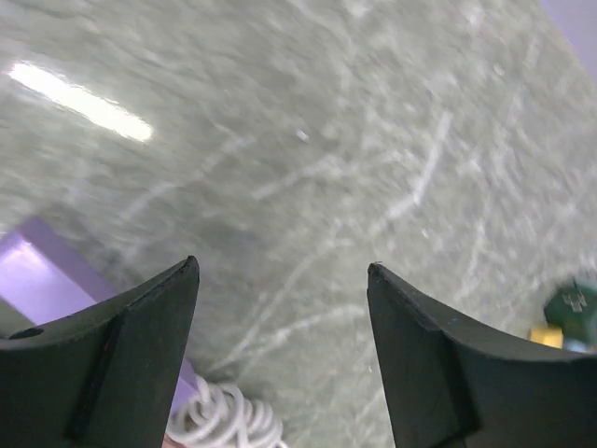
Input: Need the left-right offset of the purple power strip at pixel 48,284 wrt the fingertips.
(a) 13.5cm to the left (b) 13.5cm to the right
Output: a
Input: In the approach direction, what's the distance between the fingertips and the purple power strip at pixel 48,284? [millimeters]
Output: 22mm
